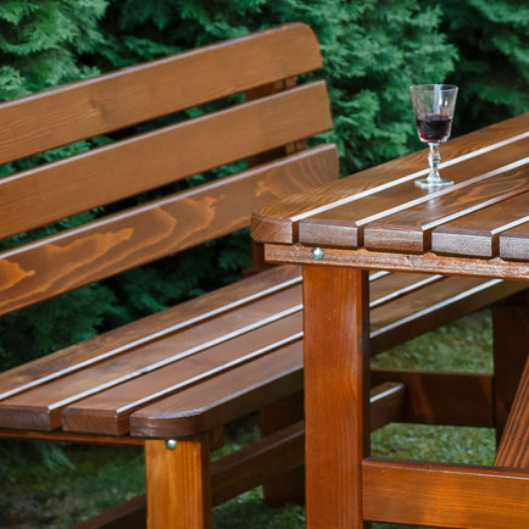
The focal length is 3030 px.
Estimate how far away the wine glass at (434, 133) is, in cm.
600.0
